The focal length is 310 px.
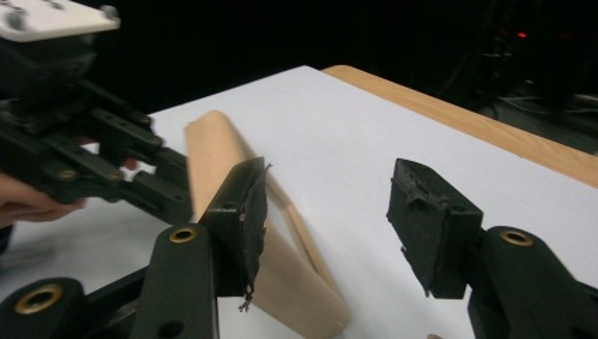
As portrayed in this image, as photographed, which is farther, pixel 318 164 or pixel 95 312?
pixel 318 164

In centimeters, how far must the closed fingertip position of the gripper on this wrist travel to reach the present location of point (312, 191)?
20.4

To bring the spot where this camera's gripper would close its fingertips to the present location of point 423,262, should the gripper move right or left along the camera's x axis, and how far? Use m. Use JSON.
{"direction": "right", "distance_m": 0.023}

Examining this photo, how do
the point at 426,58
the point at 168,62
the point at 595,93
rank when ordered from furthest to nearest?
the point at 595,93
the point at 426,58
the point at 168,62

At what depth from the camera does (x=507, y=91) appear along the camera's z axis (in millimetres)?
1647

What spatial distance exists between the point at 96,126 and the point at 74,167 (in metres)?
0.048

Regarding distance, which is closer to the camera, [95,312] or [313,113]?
[95,312]

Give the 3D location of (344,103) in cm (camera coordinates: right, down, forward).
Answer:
(7.0, -9.9, 46.4)

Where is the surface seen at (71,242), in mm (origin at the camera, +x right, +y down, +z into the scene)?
(-210, 68, 281)

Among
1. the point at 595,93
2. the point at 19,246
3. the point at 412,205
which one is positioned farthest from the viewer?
the point at 595,93

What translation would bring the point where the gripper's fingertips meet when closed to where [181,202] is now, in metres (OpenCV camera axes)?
(-0.076, 0.013, 0.064)

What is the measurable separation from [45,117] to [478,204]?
1.117 ft

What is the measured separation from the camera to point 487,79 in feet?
4.908

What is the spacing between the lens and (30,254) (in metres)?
0.272

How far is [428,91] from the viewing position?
4.702ft

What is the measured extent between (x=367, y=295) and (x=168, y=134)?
1.099ft

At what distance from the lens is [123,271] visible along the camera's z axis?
0.827ft

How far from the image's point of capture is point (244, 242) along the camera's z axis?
71mm

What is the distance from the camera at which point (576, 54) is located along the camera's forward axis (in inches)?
51.81

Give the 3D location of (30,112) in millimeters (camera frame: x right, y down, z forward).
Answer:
(-153, -32, 174)

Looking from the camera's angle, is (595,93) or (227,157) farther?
(595,93)

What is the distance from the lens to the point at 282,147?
0.383 metres

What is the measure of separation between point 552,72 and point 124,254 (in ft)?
6.263

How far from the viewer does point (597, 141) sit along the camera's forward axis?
133.2 cm

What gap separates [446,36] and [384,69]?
1.005 ft

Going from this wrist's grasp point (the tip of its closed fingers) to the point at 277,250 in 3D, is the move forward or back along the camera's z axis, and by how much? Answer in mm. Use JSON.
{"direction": "forward", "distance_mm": 19}

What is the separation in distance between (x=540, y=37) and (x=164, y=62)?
70.88 inches
